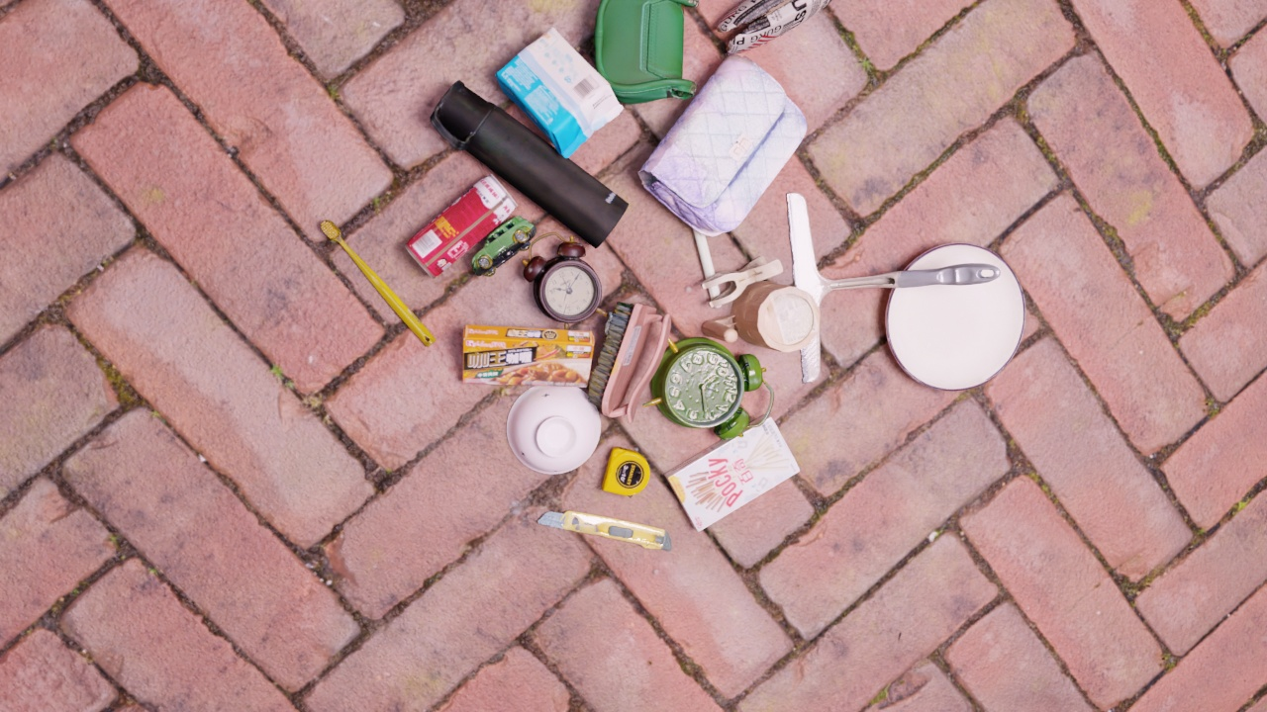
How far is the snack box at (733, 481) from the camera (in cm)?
116.9
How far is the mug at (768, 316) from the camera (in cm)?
111.1
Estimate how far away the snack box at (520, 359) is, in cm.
109.2
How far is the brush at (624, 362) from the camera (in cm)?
110.6
